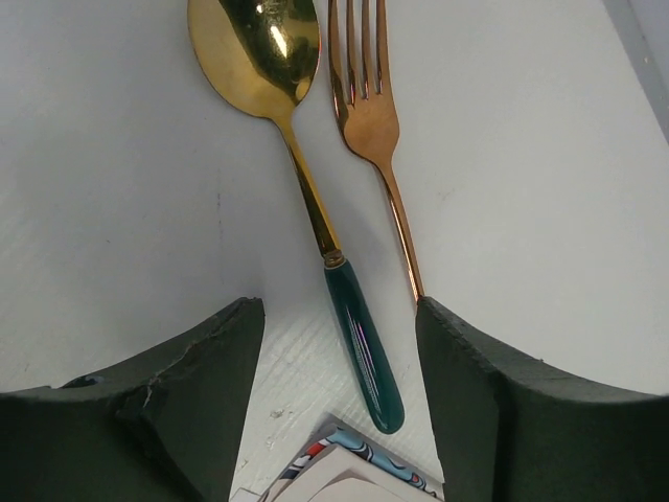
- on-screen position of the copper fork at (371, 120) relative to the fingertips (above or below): above
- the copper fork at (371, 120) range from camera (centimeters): 15.0
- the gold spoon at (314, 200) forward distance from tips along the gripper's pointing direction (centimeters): 2.8
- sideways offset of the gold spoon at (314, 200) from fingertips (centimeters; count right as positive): -0.8
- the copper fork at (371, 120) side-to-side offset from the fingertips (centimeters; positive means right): 1.3
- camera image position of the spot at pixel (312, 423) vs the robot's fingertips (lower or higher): lower
